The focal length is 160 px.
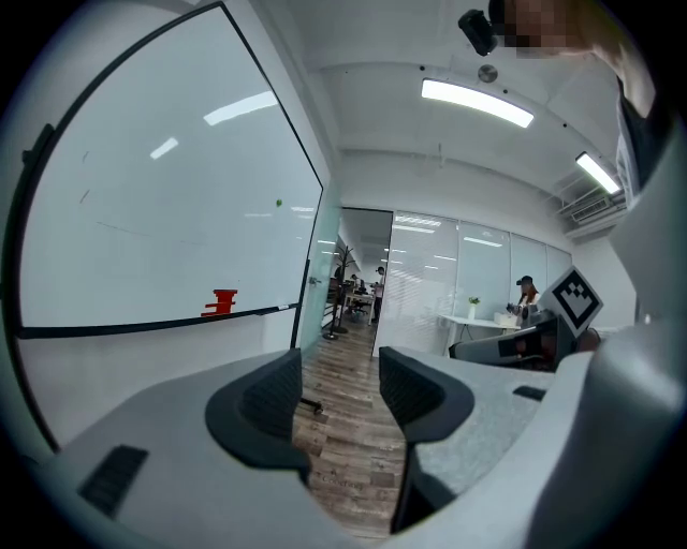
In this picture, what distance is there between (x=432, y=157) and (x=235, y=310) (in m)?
3.53

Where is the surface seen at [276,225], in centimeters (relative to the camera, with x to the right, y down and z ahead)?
(-30.3, -21.2, 71.0)

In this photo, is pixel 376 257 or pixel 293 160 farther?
pixel 376 257

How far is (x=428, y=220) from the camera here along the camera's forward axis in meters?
2.41

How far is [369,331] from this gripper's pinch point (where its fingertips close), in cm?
393.9

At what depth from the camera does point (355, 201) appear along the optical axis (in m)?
2.65

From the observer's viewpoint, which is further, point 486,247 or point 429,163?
point 429,163

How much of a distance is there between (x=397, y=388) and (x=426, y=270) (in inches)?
103.29

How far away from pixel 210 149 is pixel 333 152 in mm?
2745

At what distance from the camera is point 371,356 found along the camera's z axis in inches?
90.78

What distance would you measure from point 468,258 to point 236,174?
3.00m

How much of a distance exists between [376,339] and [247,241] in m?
2.36

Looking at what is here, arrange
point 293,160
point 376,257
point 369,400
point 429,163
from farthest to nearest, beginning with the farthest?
point 376,257 → point 429,163 → point 369,400 → point 293,160

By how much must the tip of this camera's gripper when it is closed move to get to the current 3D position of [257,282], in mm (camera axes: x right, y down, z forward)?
(-365, -5, 529)

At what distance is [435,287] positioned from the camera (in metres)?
2.30

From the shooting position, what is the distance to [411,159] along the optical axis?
252.8cm

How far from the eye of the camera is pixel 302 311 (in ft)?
5.51

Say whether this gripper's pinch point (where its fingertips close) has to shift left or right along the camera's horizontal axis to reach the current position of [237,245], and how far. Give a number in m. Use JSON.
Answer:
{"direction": "left", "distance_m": 0.371}

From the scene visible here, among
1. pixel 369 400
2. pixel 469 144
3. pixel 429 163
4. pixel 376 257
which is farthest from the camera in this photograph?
pixel 376 257

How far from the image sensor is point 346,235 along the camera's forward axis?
11.853ft

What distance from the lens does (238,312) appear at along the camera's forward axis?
54.8 cm

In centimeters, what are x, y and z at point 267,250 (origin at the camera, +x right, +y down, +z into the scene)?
(-32.7, -9.3, 68.0)

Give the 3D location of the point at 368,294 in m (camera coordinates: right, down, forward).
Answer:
(0.662, 0.568, 3.896)

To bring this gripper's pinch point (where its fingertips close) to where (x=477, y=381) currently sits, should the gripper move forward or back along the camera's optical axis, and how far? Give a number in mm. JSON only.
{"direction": "back", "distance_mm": 68}

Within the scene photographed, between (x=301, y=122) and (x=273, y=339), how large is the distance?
78.29 inches

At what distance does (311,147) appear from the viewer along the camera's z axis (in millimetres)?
1438

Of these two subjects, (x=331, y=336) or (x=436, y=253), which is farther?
(x=331, y=336)
